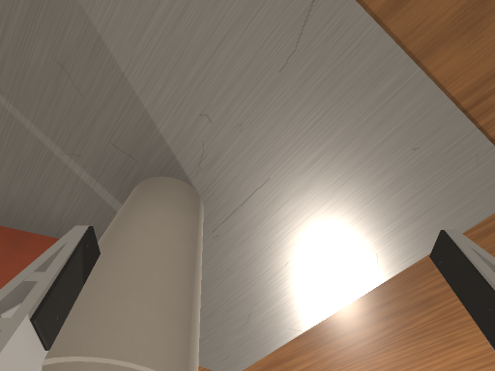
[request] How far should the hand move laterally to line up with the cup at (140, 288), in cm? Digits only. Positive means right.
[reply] -4.8
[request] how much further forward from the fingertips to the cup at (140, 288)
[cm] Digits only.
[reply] 0.6
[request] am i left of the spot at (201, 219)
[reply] no
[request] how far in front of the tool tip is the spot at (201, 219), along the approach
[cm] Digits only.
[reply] 7.4
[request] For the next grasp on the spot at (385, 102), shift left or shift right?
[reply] right
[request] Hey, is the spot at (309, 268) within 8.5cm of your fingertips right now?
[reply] no
